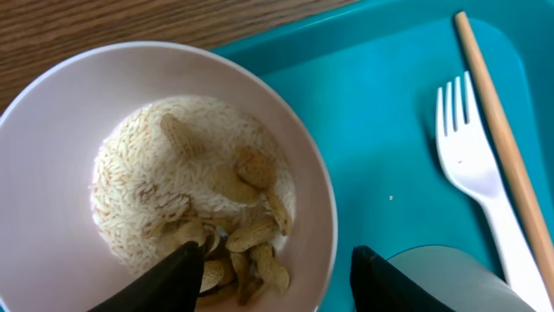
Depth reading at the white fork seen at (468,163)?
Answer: 12.9 centimetres
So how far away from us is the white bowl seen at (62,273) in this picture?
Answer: 10.7 centimetres
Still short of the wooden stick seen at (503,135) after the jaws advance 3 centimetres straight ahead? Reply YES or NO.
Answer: YES
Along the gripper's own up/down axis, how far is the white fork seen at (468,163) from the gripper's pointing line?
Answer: 1.3 centimetres up
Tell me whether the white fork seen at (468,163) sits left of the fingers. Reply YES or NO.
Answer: NO
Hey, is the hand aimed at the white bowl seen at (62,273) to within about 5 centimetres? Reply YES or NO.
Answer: NO
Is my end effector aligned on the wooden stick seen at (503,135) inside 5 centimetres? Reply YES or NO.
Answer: NO
